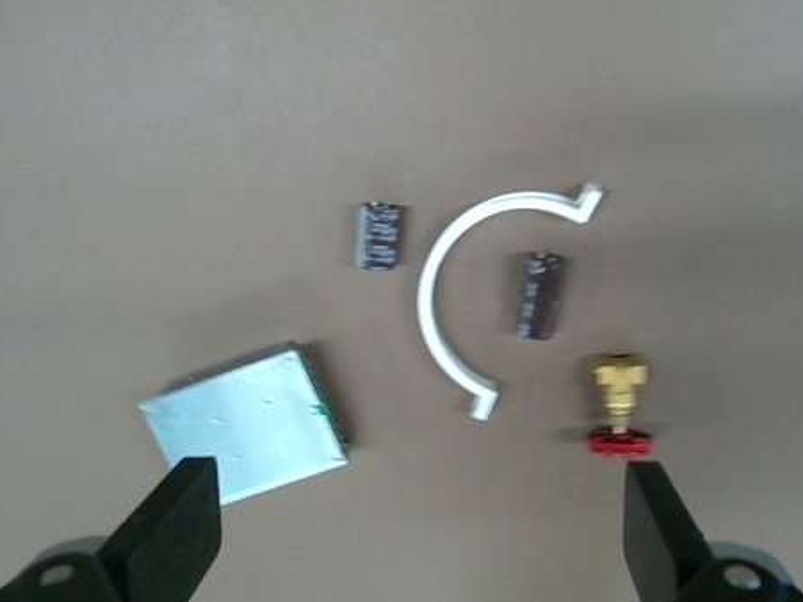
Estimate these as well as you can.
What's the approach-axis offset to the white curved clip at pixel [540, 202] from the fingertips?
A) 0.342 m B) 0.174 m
A
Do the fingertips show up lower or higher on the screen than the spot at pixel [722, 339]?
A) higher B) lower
B
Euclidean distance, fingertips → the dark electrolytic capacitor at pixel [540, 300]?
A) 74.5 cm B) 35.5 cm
B
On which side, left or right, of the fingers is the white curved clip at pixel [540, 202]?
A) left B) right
B
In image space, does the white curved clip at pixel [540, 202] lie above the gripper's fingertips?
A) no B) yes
B
